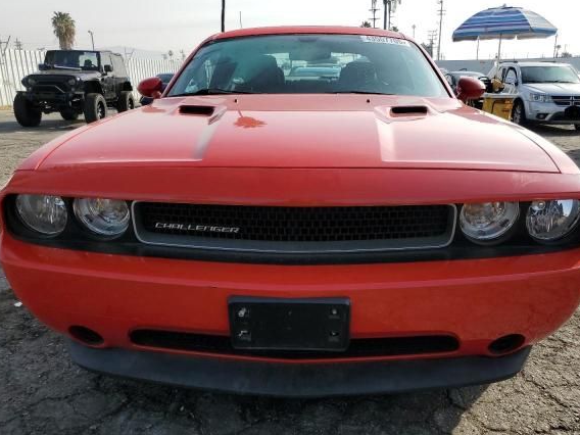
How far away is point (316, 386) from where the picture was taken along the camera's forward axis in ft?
4.65

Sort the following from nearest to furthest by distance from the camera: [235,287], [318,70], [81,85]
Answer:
[235,287] → [318,70] → [81,85]

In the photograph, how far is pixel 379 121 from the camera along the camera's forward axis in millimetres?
1707

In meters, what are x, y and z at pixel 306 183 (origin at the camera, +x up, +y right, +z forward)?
(0.09, 0.05, 1.27)

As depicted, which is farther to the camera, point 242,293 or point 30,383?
point 30,383

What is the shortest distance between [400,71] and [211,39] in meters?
1.24

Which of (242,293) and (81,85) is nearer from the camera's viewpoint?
(242,293)

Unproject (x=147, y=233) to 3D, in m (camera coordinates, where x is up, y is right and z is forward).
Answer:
(-0.05, -0.43, 1.44)

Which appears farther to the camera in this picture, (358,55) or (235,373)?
(358,55)

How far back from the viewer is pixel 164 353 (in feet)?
4.92

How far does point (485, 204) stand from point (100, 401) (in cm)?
156

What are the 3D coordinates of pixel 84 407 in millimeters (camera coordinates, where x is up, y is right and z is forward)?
(-717, -774, 1804)

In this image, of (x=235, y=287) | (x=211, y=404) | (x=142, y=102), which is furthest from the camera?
(x=142, y=102)

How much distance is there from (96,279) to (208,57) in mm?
1847

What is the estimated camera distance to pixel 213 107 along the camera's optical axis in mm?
2012

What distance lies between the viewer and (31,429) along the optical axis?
1.69 metres

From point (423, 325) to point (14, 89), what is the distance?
2348cm

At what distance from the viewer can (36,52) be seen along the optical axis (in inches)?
871

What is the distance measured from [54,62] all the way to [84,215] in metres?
12.5

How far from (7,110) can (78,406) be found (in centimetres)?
1988

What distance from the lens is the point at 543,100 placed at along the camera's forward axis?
1022cm

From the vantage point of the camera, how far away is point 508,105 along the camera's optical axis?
8538mm

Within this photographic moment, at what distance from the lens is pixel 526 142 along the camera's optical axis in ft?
5.12
